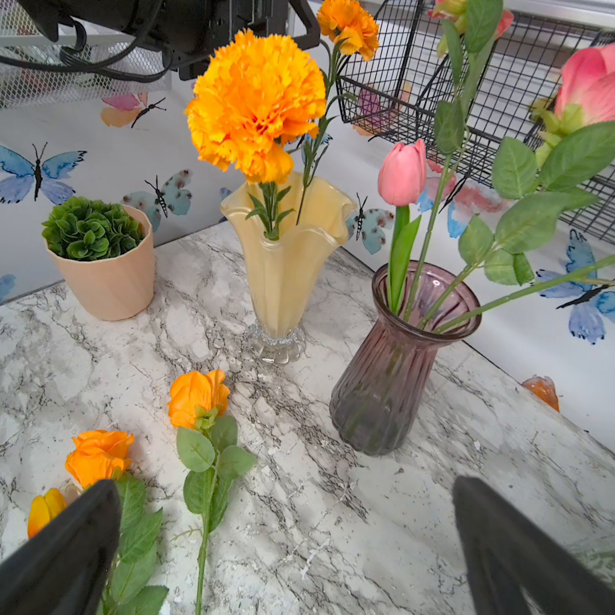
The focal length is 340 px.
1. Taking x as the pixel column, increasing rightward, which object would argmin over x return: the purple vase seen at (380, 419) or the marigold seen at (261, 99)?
the marigold
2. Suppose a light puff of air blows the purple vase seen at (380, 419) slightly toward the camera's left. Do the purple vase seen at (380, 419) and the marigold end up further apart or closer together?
closer together
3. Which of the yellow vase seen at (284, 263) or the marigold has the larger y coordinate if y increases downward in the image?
the yellow vase
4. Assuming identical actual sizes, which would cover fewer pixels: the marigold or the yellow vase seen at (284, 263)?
the yellow vase
